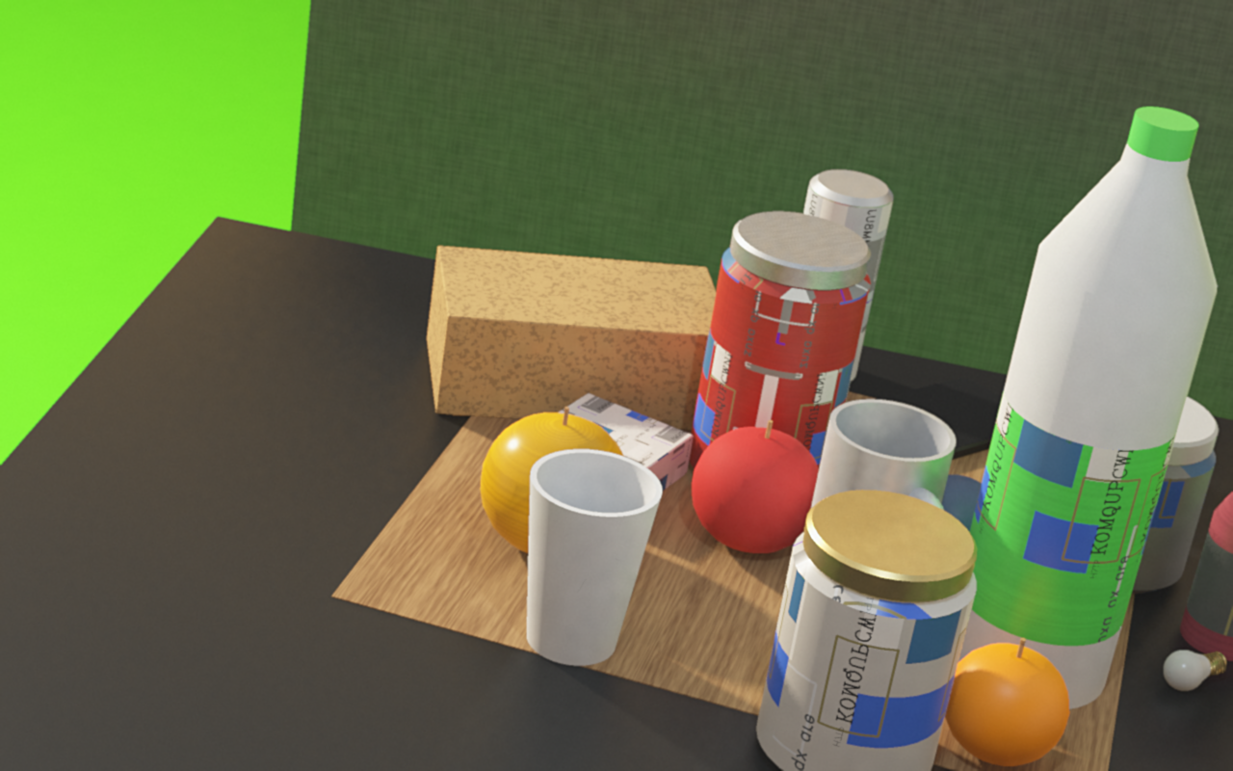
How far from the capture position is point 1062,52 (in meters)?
1.730

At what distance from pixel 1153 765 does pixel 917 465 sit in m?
0.192

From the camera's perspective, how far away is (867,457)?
121.0 centimetres

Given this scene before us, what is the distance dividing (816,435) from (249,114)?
2.442m

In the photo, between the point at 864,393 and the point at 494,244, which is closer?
the point at 864,393

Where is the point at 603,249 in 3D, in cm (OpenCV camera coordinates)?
(-1.0, -10.8, 185.8)

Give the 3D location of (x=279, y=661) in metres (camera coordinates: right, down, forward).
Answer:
(-0.166, 0.136, 1.161)

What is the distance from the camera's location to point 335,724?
1122 millimetres

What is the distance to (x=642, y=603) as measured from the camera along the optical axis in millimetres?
1256

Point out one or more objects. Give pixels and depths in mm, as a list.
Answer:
- jar (868,635): 1078 mm
- bottle (1092,411): 1142 mm

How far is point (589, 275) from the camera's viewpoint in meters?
1.464

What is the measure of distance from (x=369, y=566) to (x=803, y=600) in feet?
0.879

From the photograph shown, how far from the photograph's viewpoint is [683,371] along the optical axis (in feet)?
4.659

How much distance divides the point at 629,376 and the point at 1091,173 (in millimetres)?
517

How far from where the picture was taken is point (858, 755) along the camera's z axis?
1.107 meters

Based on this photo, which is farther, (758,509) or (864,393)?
(864,393)

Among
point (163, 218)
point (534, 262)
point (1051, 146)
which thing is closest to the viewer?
point (534, 262)

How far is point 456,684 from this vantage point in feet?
3.823
